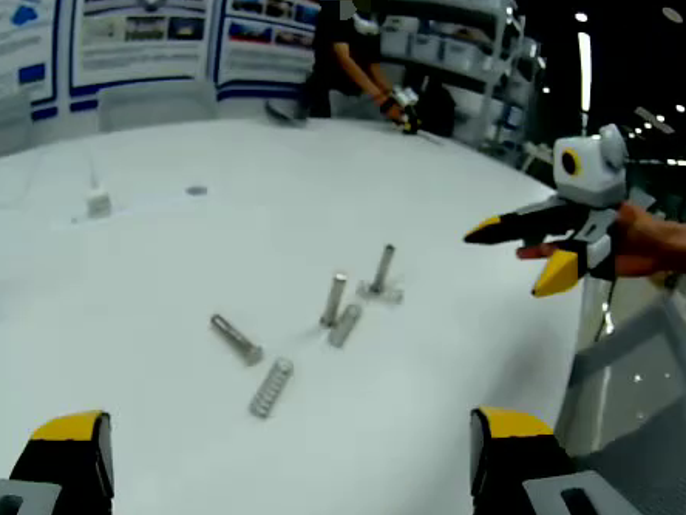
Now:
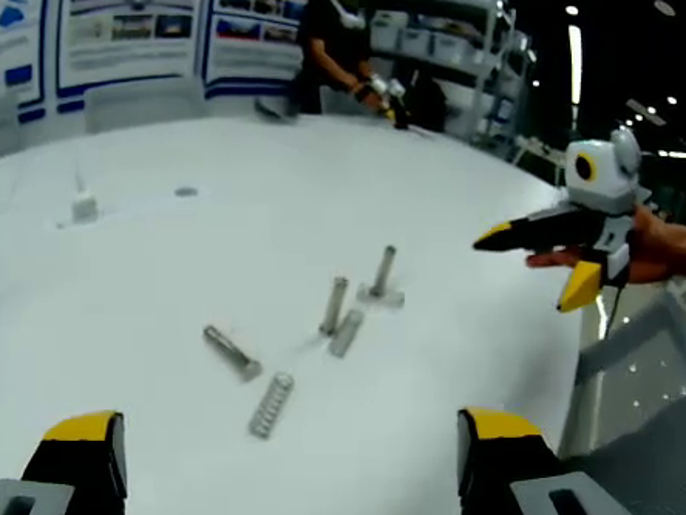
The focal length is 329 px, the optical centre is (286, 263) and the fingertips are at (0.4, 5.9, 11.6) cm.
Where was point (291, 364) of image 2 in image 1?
[291, 351]
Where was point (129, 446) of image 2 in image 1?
[116, 444]
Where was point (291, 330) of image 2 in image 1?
[293, 319]
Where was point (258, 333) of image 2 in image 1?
[262, 321]
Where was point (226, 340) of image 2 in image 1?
[231, 328]
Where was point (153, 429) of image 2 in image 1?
[155, 413]
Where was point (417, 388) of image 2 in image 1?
[413, 379]
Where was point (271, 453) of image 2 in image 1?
[269, 434]
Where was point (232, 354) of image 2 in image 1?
[236, 341]
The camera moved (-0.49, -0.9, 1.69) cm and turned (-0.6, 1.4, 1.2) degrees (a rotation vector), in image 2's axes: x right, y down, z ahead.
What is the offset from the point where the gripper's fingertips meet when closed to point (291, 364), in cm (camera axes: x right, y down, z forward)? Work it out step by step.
Same point in image 1: (291, 351)
Lens distortion: small
Corrected for the turn = (291, 351) rotated by (0.6, -1.4, -1.2) degrees = (285, 347)
Shift in y = 347 − 364 = -17 px
Pixels from centre = 347 − 263 = 84 px
Depth = (focal length × move down − pixels from centre × move ahead) / shift = (329 × (-0.9) − 84 × 1.69) / (-17) = (-296.1 − 141.96) / (-17) = -438.06 / (-17) = 25.8 cm
Right of the camera ≈ 0.4 cm
Down from the camera ≈ 8.2 cm
From the fingertips = (right, down, depth) − fingertips = (0.4, 8.2, 25.8) − (0.4, 5.9, 11.6) = (0.0, 2.3, 14.2) cm
Between the fingers? no
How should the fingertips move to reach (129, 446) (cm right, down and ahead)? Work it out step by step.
Same point in image 1: (116, 444)
Lens distortion: too large to triangulate
Depth ≈ 18.0 cm
Right of the camera ≈ -10.7 cm
Down from the camera ≈ 12.5 cm
From the fingertips = (right, down, depth) − fingertips = (-10.7, 12.5, 18.0) − (0.4, 5.9, 11.6) = (-11.1, 6.6, 6.4) cm
Between the fingers? no
